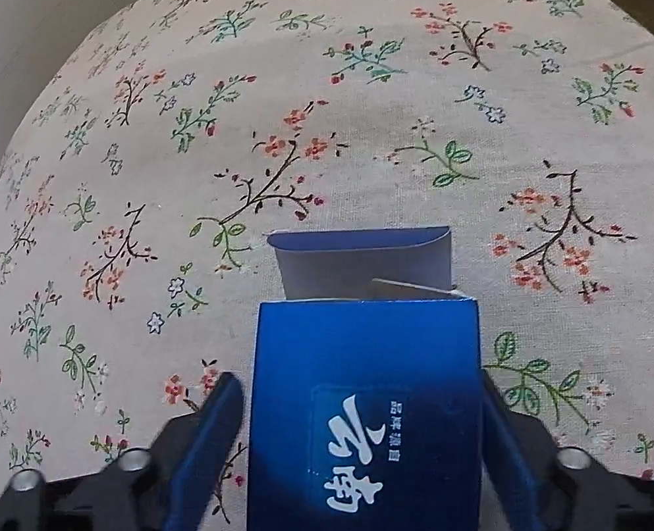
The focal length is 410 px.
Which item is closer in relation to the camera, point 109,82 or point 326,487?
point 326,487

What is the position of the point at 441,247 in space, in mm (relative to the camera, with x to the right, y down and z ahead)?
(32, -5, 112)

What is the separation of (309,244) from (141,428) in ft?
0.366

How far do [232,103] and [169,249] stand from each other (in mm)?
82

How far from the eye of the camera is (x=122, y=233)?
19.4 cm

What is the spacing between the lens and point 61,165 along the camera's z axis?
240 millimetres

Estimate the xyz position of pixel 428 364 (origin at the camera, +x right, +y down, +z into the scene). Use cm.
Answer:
(2.3, 2.3, 8.9)

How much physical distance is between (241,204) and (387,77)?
8.9 centimetres

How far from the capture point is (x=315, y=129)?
17.6cm

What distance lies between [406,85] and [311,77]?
48 mm

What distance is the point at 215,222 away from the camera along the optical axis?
6.94 inches

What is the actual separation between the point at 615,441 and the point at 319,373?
0.099m

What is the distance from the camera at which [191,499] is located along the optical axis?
0.073 m

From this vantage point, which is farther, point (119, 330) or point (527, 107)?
point (119, 330)

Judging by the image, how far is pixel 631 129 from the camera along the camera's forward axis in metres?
0.135

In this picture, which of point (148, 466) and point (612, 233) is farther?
point (612, 233)

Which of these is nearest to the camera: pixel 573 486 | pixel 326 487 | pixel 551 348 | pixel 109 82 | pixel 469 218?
pixel 573 486

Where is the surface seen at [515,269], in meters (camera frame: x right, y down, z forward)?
(0.065, 0.001, 0.130)

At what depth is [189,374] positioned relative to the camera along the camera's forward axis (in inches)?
6.03

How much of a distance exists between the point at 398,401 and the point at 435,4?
0.211 m

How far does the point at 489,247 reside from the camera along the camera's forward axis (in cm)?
13.6

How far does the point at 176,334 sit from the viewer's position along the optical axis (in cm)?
16.2

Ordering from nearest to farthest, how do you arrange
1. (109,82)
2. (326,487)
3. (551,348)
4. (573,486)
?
(573,486) < (326,487) < (551,348) < (109,82)
